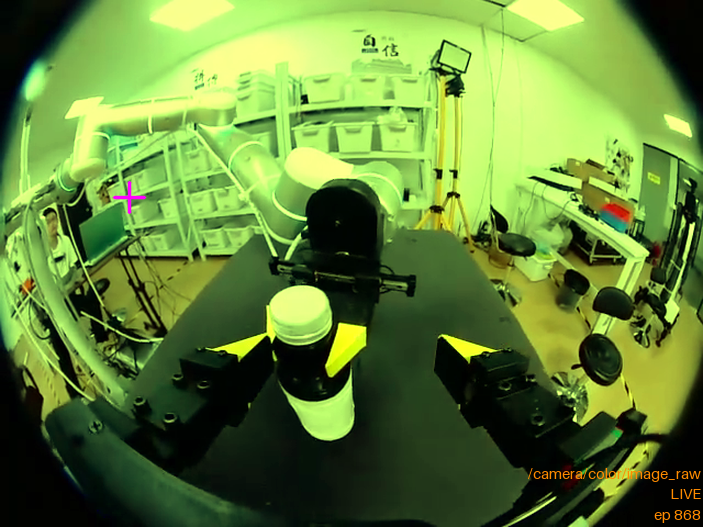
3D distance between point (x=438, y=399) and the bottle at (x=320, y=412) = 0.172 m
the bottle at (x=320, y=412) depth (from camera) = 0.165 m
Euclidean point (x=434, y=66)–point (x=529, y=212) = 1.843 m
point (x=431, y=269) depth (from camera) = 0.536 m
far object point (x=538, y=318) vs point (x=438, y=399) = point (x=538, y=318)
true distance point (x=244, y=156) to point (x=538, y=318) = 1.964 m
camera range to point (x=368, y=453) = 0.192 m
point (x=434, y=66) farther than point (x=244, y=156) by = 0.680 m
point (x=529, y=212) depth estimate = 2.003 m
